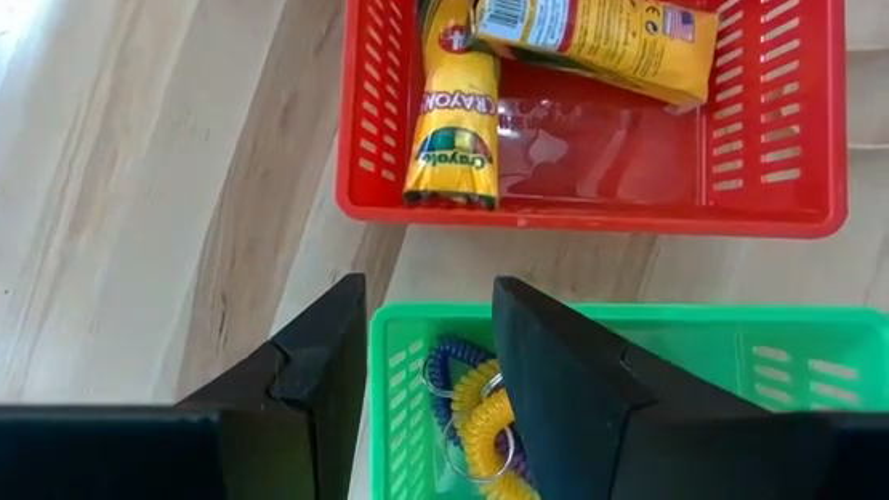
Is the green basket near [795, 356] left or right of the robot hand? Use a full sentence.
Measured against the claw, the green basket near [795, 356] lies right.
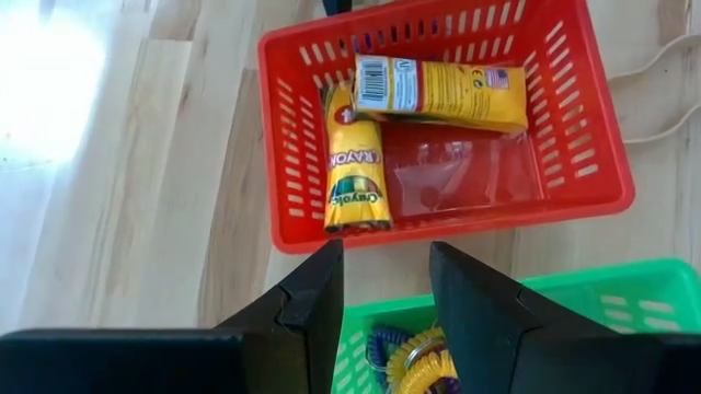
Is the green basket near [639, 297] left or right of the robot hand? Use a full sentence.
Measured against the claw, the green basket near [639, 297] lies right.
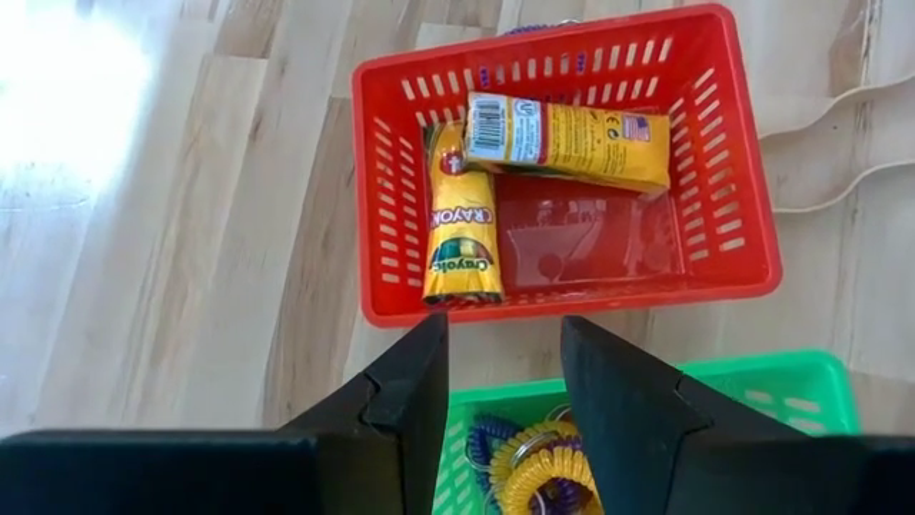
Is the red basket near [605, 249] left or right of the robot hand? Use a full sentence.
Measured against the claw, the red basket near [605, 249] lies right.
